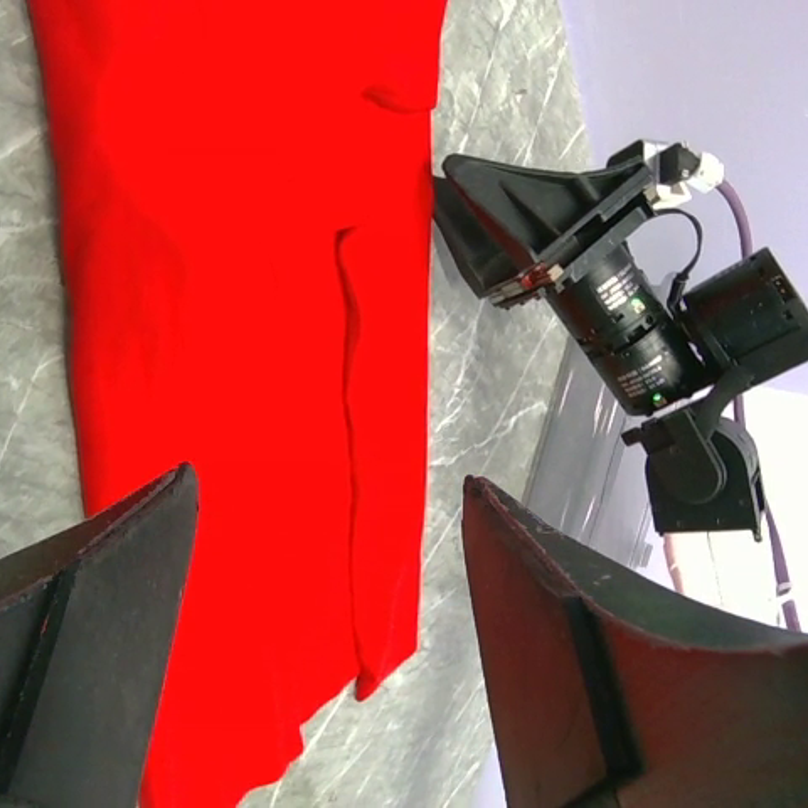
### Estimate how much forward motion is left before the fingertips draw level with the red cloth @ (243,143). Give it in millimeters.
184 millimeters

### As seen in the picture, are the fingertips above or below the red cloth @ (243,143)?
below

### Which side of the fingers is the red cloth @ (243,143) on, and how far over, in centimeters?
left by 4.4 centimeters

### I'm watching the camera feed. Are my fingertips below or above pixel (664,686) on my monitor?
above

